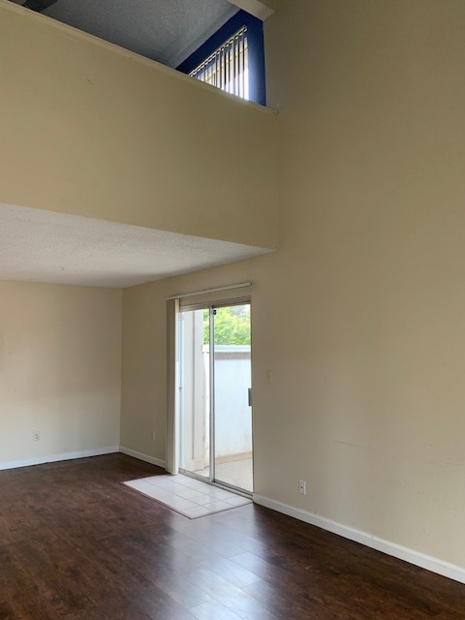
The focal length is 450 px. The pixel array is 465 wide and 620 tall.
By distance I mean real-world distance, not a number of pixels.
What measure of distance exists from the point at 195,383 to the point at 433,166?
365 cm

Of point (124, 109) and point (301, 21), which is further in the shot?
point (301, 21)

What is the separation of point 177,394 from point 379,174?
344 cm

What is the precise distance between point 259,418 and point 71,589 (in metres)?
2.17

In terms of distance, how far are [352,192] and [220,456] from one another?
3.15 m

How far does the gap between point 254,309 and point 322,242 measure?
103 centimetres

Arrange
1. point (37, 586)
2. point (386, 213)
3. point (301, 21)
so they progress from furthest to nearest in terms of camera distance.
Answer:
point (301, 21) > point (386, 213) > point (37, 586)

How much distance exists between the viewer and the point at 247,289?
183 inches

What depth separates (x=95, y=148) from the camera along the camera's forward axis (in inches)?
129

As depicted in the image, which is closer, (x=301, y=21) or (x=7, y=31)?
(x=7, y=31)

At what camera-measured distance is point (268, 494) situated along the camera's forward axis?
14.0 feet

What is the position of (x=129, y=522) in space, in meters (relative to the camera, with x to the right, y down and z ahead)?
(-0.91, 1.87, 3.92)

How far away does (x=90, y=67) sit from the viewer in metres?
3.28

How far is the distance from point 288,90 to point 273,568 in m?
4.11

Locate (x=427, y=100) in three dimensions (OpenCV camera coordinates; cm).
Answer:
(139, -149, 317)

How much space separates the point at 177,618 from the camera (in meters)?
2.45

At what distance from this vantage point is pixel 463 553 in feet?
9.27

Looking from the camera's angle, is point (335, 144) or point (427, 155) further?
point (335, 144)

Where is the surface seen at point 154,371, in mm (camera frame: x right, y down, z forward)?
(-1065, 840, 6105)

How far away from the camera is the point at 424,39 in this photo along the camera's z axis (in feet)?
10.5

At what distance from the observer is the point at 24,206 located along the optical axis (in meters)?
2.97

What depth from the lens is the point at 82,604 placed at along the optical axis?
262cm

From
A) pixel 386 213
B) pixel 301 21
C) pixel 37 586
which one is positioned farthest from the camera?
pixel 301 21
